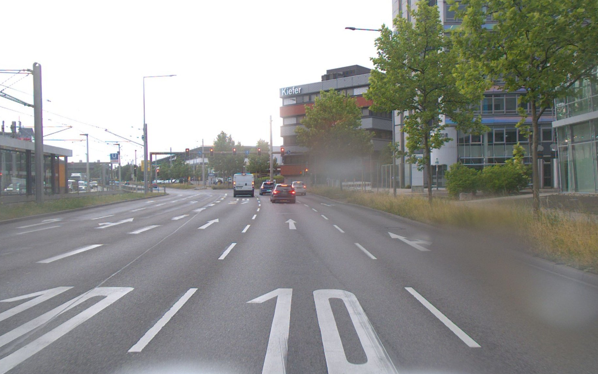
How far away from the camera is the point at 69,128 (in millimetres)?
55036

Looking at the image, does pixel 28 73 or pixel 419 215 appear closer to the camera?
pixel 419 215

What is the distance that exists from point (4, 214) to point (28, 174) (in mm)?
7139

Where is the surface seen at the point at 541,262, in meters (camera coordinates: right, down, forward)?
(4.82, 1.43, 10.35)

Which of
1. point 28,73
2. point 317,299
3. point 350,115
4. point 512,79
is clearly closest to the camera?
point 317,299

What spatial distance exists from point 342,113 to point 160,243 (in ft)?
128

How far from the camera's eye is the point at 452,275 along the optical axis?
929 cm

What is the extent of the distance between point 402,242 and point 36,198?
859 inches

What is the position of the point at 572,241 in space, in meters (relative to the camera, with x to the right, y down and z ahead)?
(5.73, 1.08, 10.92)

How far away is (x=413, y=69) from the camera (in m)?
25.1

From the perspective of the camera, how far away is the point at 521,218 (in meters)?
13.4

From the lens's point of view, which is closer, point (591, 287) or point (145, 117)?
point (591, 287)

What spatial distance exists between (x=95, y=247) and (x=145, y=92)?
41.6m

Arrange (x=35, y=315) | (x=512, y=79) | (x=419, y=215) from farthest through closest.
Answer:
(x=419, y=215) → (x=512, y=79) → (x=35, y=315)

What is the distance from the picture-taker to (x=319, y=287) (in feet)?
26.7

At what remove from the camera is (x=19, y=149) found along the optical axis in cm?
2627

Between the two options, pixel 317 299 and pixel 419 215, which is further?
pixel 419 215

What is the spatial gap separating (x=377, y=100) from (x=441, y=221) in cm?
775

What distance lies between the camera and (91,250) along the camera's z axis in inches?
485

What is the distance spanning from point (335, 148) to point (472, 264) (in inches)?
1618

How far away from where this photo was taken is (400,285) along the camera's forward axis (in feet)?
27.5

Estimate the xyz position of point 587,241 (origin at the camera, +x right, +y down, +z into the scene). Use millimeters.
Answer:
(5814, 1050, 10498)

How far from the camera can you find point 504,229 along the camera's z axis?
1452 cm
